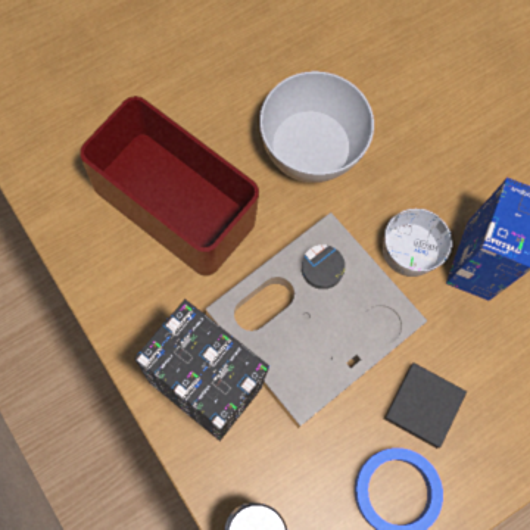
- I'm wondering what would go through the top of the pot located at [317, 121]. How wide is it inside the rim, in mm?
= 142
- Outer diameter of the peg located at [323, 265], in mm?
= 54
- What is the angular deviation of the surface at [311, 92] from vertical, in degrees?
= 16
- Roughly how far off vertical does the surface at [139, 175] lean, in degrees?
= 90
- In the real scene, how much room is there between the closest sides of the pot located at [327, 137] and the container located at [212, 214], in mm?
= 54
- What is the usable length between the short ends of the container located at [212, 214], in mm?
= 203
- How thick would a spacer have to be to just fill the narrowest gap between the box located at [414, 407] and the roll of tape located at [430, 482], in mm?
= 20
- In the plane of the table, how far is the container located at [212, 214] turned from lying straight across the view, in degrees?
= 38
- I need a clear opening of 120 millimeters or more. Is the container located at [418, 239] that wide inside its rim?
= no
